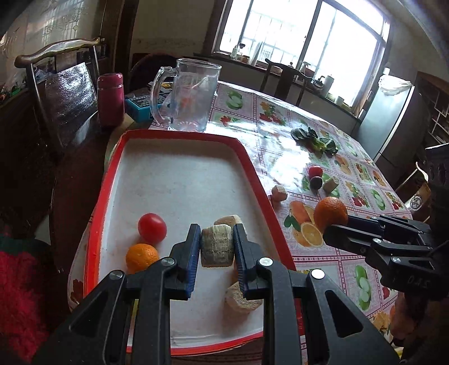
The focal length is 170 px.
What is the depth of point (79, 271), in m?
0.127
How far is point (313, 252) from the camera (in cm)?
20.9
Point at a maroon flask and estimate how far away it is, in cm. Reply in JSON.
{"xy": [111, 98], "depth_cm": 30.8}
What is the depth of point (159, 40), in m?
1.182
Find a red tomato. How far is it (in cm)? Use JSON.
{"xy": [152, 228], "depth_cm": 15.8}
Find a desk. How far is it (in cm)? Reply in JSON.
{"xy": [280, 132], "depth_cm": 44.5}
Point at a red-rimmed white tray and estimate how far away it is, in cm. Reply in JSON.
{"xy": [179, 138], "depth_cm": 29.1}
